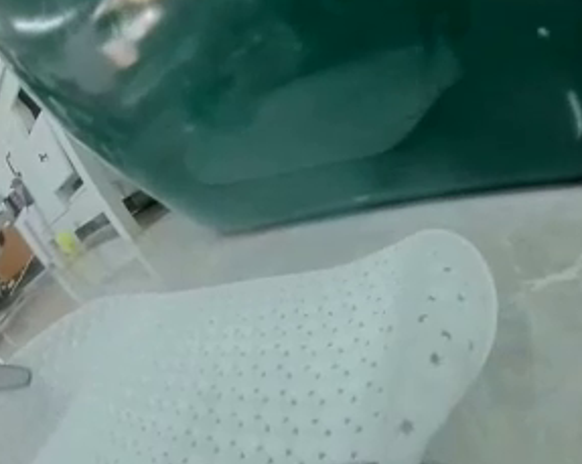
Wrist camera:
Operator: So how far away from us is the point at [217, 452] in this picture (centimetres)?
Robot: ~17.2 cm
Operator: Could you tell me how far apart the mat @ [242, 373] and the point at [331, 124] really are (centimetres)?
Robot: ~25.3 cm
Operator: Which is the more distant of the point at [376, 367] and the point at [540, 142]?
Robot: The point at [540, 142]
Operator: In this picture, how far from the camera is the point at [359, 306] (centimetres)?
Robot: ~22.6 cm
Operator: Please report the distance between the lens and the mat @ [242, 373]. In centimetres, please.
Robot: ~22.8 cm
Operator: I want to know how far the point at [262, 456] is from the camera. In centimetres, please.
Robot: ~15.4 cm
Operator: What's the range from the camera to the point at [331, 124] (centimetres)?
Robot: ~32.5 cm
